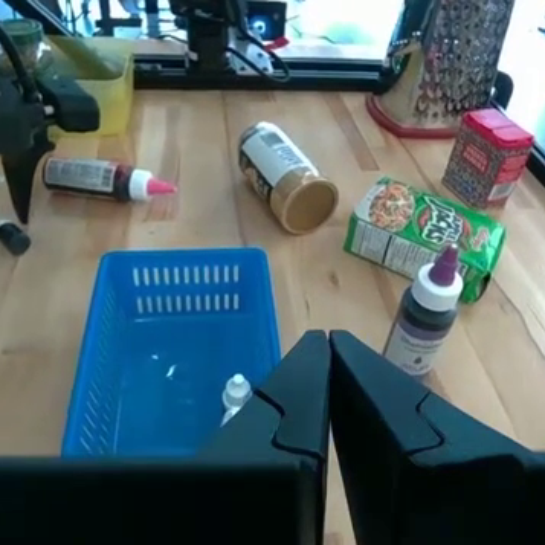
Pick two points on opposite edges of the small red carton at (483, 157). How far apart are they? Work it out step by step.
Actual size ≈ 7.2 cm
Endpoints: (453, 147), (522, 171)
Size in the image = sqrt((522 - 453)^2 + (171 - 147)^2) = 73 px
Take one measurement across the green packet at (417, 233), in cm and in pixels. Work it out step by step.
Actual size ≈ 12.2 cm
Endpoints: (356, 207), (495, 266)
Size in the image = sqrt((495 - 356)^2 + (266 - 207)^2) = 151 px
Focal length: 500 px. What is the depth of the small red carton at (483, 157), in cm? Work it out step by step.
Distance from the camera = focal length * actual size / size in the image = 500 * 7.2 / 73 = 49.3 cm
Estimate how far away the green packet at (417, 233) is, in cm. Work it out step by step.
Distance from the camera = focal length * actual size / size in the image = 500 * 12.2 / 151 = 40.4 cm
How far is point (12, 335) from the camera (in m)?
0.35
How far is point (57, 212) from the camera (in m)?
0.45
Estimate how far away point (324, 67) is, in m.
0.71
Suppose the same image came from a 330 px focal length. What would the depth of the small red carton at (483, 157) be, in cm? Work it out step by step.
Distance from the camera = focal length * actual size / size in the image = 330 * 7.2 / 73 = 32.5 cm
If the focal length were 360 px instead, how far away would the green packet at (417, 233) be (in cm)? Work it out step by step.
Distance from the camera = focal length * actual size / size in the image = 360 * 12.2 / 151 = 29.1 cm
